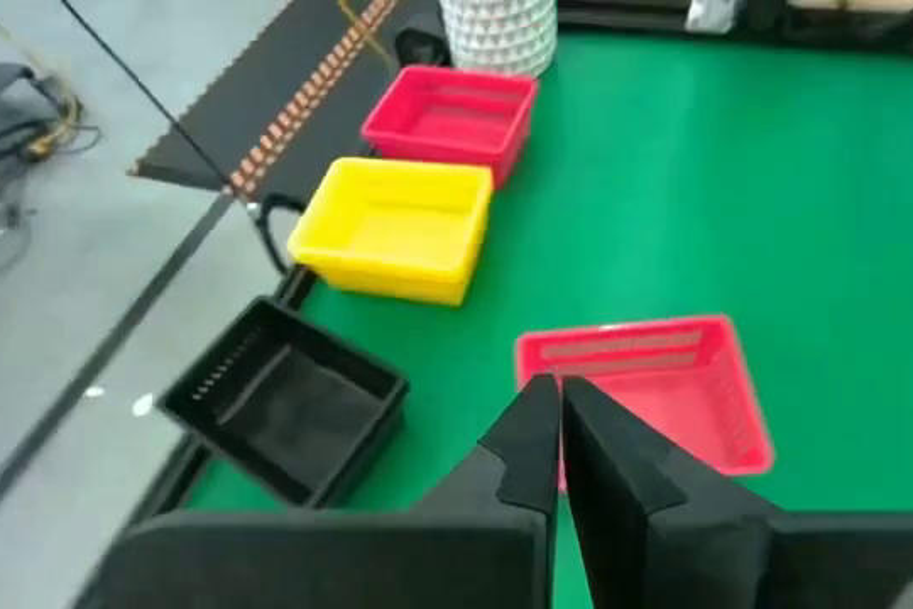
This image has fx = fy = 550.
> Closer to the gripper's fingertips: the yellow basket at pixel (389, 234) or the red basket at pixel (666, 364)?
the red basket
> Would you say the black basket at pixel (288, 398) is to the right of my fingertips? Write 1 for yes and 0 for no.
0
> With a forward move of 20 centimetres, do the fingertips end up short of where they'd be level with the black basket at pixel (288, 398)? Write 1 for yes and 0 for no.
1
